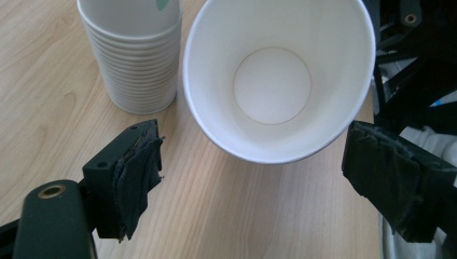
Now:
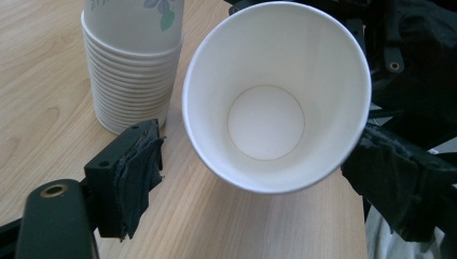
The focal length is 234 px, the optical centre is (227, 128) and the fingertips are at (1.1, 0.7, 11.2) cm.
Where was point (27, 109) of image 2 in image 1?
[47, 97]
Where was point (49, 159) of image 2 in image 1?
[75, 142]
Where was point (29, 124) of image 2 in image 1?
[52, 112]
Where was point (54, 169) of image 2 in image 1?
[82, 152]
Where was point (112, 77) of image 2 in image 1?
[118, 62]
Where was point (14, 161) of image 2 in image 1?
[47, 147]
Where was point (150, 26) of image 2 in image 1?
[146, 8]
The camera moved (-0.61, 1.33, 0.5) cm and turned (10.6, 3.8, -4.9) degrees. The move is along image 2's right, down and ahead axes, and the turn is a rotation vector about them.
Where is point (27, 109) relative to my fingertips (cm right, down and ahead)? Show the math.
Same point in image 1: (47, 97)
Lens distortion: small
Without the rotation = (47, 97) rotated by (-10.6, -3.8, 4.9) degrees = (25, 123)
Parallax in y = 123 - 109 = 14 px
Pixels from centre = 123 - 128 = -5 px
Depth = (focal length * move down - pixels from centre * move ahead) / parallax = (234 * 1.33 - (-5) * 0.5) / 14 = (311.22 - (-2.5)) / 14 = 313.72 / 14 = 22.4 cm
Right of the camera ≈ -19.3 cm
Down from the camera ≈ -1.9 cm
Offset = (right, down, depth) - fingertips = (-19.3, -1.9, 22.4) - (1.1, 0.7, 11.2) = (-20.4, -2.6, 11.2) cm
Is that point where the fingertips would close? no
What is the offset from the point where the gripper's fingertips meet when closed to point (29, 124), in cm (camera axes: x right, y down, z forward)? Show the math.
Same point in image 1: (52, 112)
Lens distortion: small
Without the rotation = (52, 112) rotated by (-10.6, -3.8, 4.9) degrees = (27, 139)
Parallax in y = 139 - 124 = 15 px
Pixels from centre = 139 - 128 = 11 px
Depth = (focal length * move down - pixels from centre * move ahead) / parallax = (234 * 1.33 - 11 * 0.5) / 15 = (311.22 - 5.5) / 15 = 305.72 / 15 = 20.4 cm
Right of the camera = (x - centre x) * depth / focal length = (29 - 227) * 20.4 / 234 = -17.3 cm
Down from the camera = (y - centre y) * depth / focal length = (124 - 128) * 20.4 / 234 = -0.3 cm
Offset = (right, down, depth) - fingertips = (-17.3, -0.3, 20.4) - (1.1, 0.7, 11.2) = (-18.4, -1.0, 9.2) cm
Is that point where the fingertips would close? no
